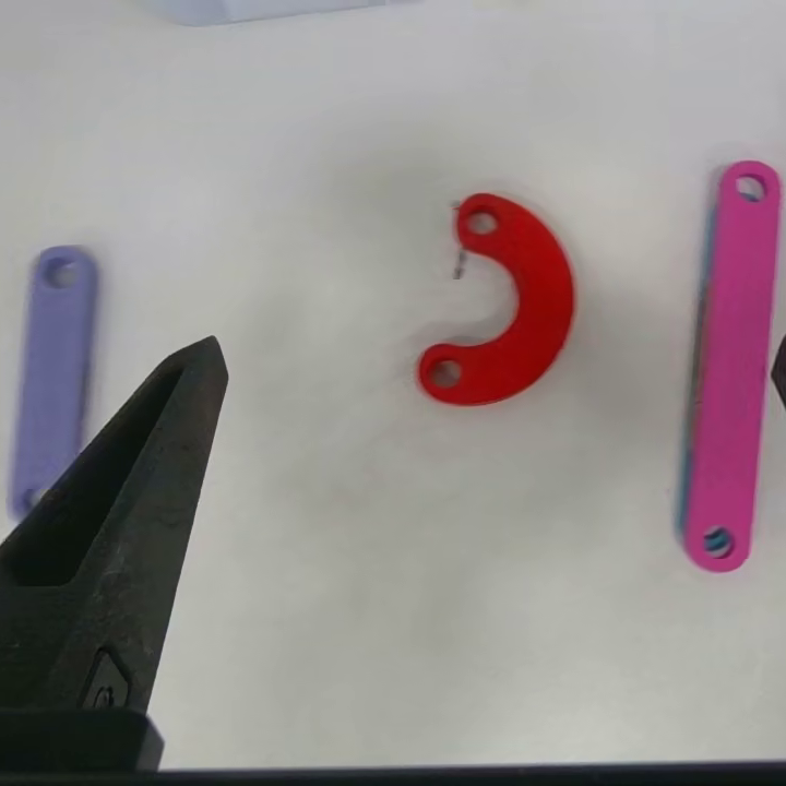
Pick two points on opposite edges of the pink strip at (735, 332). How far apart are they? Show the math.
Physical size: about 13.0 cm
Edge pixels: (713, 571), (752, 160)
Apparent size = sqrt((752 - 713)^2 + (571 - 160)^2) = 413 px
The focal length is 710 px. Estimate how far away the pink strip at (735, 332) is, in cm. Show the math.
Distance from the camera = focal length * physical size / apparent size = 710 * 13.0 / 413 = 22.3 cm
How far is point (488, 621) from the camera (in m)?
0.22
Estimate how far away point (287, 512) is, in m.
0.22
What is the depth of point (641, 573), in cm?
22.0
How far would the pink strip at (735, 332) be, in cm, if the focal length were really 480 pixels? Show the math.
Distance from the camera = focal length * physical size / apparent size = 480 * 13.0 / 413 = 15.1 cm
